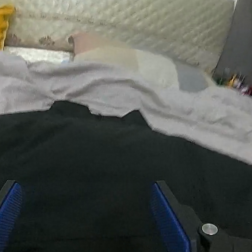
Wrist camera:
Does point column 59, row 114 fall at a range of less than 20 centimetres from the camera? no
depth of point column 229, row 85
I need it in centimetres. ~127.2 centimetres
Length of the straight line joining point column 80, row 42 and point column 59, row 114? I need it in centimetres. ~57.2 centimetres
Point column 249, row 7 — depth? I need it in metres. ~1.134 metres
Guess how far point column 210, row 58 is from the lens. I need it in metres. ~1.254 metres
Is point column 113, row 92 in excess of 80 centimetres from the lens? no
